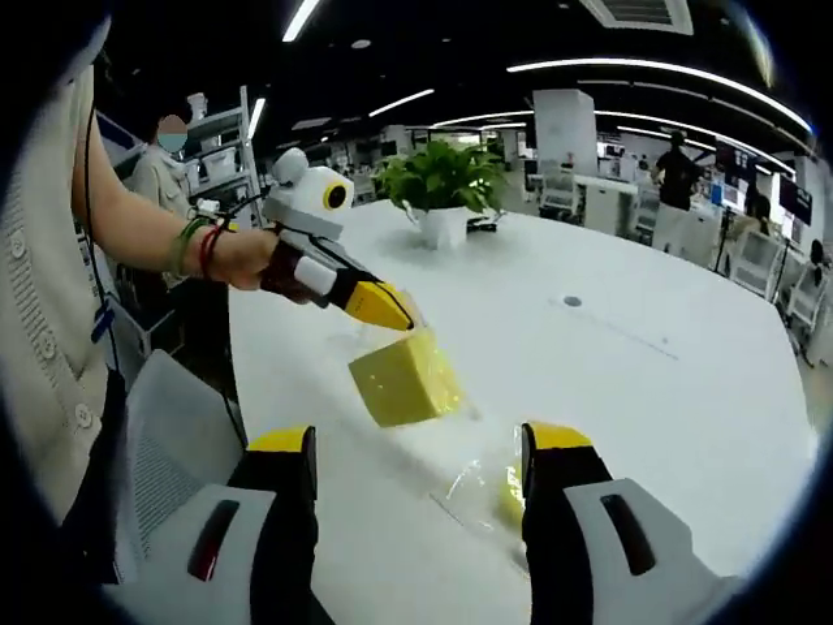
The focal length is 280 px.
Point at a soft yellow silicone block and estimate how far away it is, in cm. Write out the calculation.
Location: (406, 383)
Edges: (388, 345), (424, 420)
Apparent span = √((424 − 388)² + (420 − 345)²) = 83 px
True span ≈ 6.3 cm
Depth = focal length × true span / apparent span = 280 × 6.3 / 83 = 21.3 cm
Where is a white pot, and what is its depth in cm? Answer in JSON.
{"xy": [444, 224], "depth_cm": 76.7}
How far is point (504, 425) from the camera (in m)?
0.29
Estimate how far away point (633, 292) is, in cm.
48.9
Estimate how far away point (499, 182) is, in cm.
72.0
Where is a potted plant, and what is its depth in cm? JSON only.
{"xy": [440, 182], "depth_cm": 66.3}
